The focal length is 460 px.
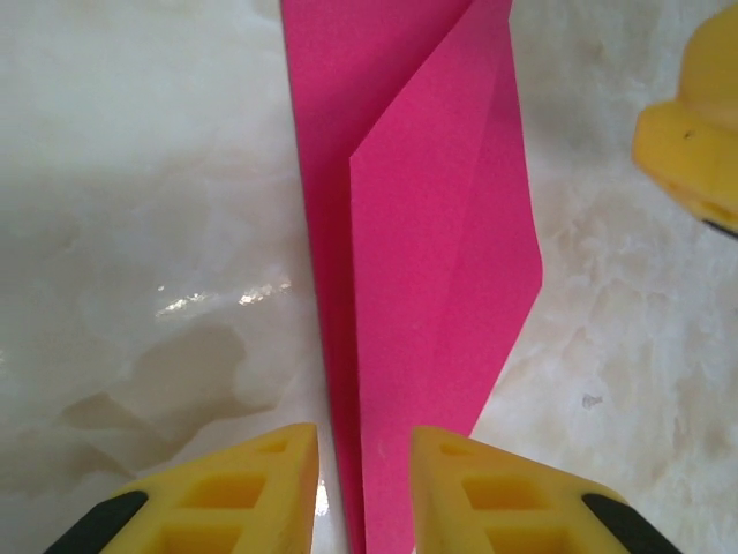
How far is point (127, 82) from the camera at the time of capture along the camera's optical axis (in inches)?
4.03

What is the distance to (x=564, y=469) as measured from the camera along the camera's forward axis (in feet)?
0.579

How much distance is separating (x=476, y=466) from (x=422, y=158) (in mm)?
102

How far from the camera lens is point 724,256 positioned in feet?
0.855

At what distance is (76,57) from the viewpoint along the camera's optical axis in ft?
0.320

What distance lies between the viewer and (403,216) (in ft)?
0.464

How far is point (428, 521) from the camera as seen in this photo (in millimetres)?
73

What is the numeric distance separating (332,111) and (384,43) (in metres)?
0.032

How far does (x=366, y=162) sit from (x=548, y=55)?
0.346ft

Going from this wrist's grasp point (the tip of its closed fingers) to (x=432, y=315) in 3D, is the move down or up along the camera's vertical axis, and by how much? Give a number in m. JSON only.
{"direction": "up", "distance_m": 0.023}

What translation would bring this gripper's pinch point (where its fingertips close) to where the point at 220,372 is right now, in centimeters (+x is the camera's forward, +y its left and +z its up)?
(1.7, 3.5, 1.2)

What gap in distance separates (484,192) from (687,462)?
0.185 metres

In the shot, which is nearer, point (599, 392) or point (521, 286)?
point (521, 286)

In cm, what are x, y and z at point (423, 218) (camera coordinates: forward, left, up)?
(14.6, -2.0, 2.0)

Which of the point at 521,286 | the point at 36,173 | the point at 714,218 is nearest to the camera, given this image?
the point at 36,173

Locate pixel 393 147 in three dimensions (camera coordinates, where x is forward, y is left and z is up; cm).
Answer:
(14.1, -1.0, 4.1)

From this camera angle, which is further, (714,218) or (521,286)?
(521,286)

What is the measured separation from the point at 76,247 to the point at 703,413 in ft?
0.956

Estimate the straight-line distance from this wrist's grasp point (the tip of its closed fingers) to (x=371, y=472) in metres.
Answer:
0.043

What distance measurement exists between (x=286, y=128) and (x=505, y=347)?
0.105 metres

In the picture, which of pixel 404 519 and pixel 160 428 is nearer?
pixel 160 428

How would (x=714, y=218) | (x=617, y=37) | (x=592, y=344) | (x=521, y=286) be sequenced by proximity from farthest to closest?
(x=617, y=37) → (x=592, y=344) → (x=521, y=286) → (x=714, y=218)

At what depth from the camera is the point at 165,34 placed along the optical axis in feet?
0.352

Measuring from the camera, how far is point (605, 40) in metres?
0.206

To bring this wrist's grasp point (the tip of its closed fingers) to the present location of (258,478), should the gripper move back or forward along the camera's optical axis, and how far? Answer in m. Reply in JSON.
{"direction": "back", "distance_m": 0.023}

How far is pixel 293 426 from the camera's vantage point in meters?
0.087

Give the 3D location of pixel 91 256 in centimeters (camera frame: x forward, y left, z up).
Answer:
(9.8, 5.9, 0.5)
